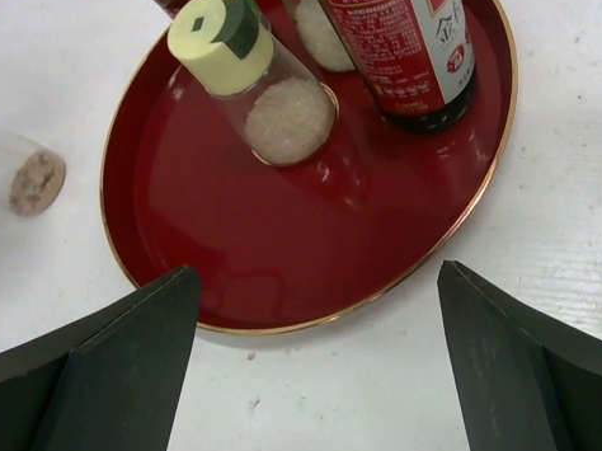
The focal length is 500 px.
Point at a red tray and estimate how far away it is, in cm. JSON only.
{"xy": [168, 244], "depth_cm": 35.3}
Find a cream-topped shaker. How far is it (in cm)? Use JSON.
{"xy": [244, 66], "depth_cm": 26.0}
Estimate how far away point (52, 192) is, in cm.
42.4
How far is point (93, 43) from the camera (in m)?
0.50
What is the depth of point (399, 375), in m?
0.26
